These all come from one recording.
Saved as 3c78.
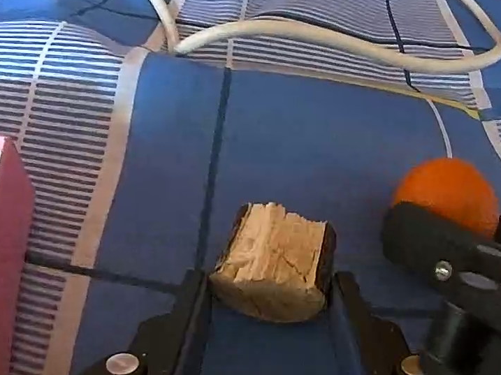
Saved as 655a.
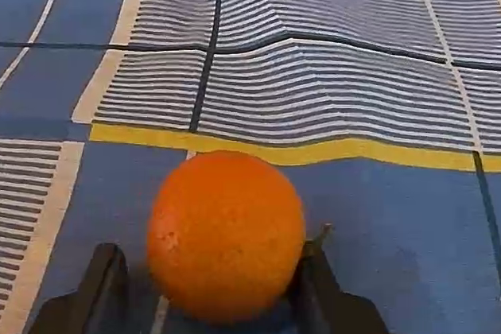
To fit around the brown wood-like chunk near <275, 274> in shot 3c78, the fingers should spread 3 centimeters.
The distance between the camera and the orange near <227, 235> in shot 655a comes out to 10 centimeters.
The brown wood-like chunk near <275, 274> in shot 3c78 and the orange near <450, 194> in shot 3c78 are 6 centimeters apart.
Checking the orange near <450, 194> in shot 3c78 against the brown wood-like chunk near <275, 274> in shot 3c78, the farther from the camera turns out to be the orange.
